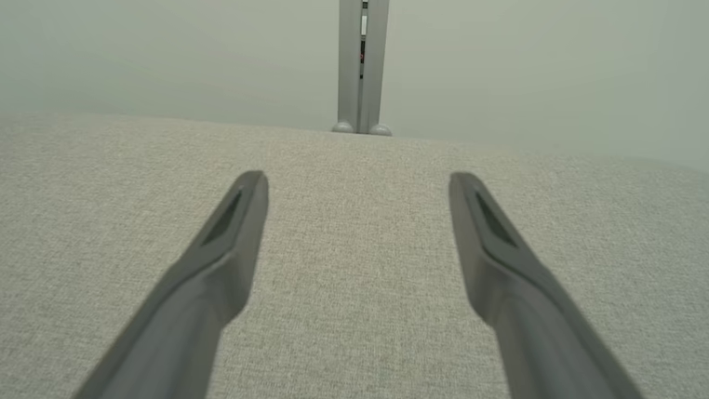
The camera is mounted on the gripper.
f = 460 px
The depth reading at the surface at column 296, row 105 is 0.749 meters.
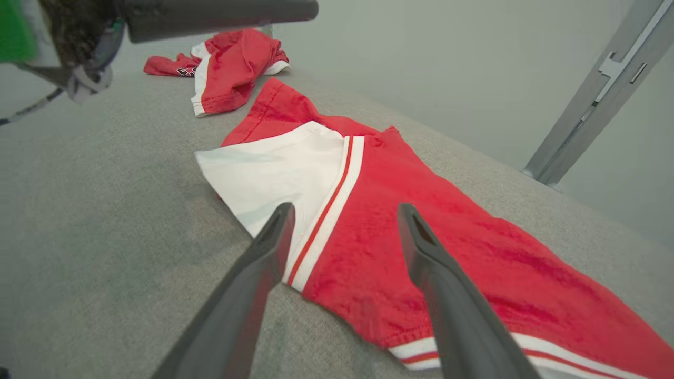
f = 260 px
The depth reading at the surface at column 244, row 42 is 0.382 meters.
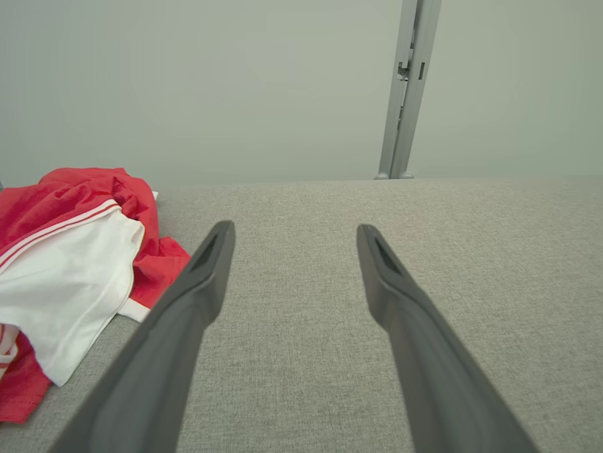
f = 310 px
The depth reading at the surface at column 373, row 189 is 0.425 meters.
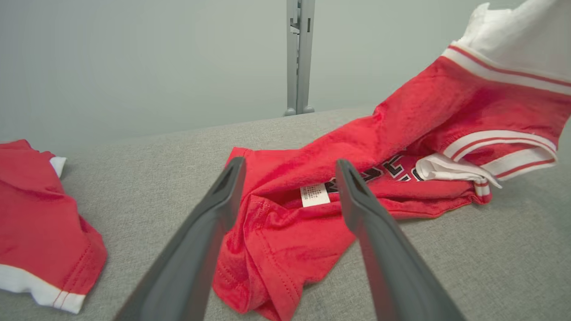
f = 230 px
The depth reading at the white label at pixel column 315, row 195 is 0.208 meters.
